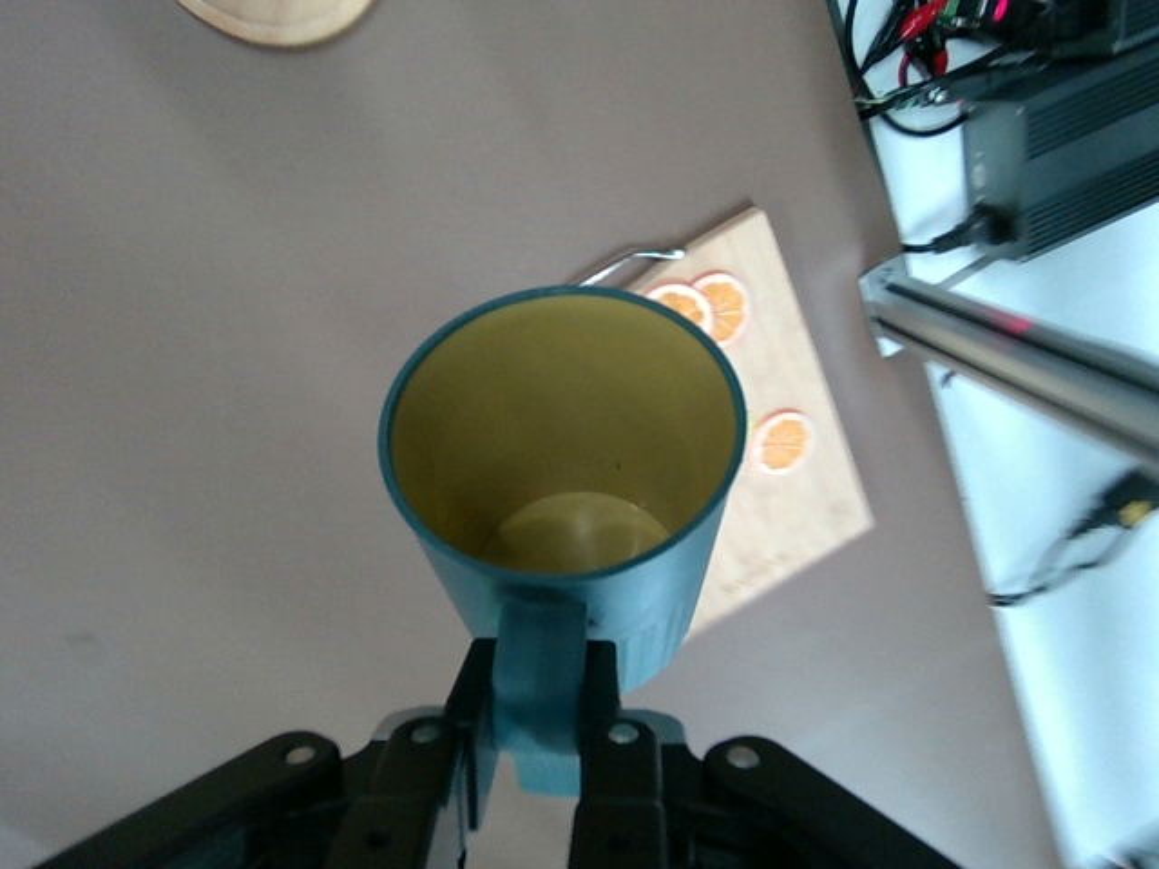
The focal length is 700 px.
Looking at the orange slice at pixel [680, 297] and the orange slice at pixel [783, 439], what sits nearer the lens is the orange slice at pixel [680, 297].
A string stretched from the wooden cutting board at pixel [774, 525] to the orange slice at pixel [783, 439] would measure 9.0 cm.
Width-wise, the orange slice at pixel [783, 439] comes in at 5.5 cm.
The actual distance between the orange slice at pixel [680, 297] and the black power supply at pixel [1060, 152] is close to 29.0 cm.
